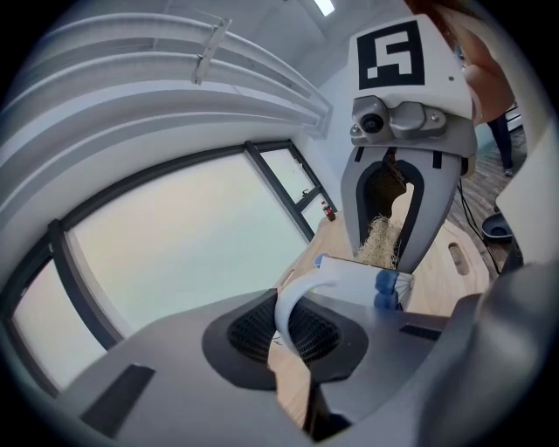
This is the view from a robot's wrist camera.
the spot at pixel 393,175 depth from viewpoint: 0.097 metres
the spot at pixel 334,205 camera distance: 2.122 metres
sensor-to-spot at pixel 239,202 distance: 1.049 metres
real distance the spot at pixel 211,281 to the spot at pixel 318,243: 0.717 metres
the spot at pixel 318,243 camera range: 0.811 metres
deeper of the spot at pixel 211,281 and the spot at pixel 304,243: the spot at pixel 304,243
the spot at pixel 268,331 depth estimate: 0.086 metres
